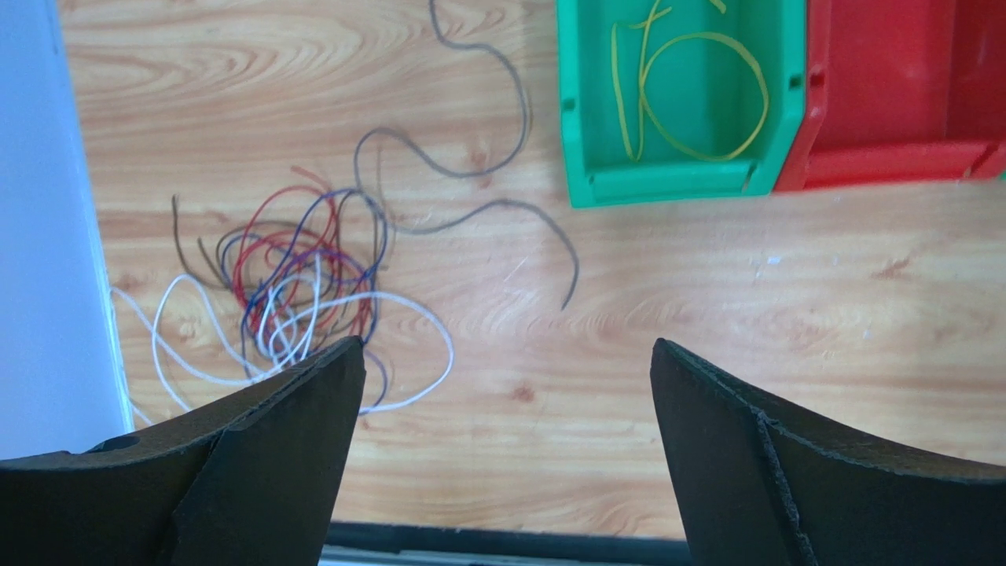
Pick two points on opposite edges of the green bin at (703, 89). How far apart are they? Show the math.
Actual span ≈ 12.1 cm
Edge pixels: (559, 103), (804, 103)
Span in pixels = 804 - 559 = 245 px
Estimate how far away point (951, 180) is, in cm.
29.2
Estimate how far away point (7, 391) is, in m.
0.393
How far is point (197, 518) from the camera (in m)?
0.069
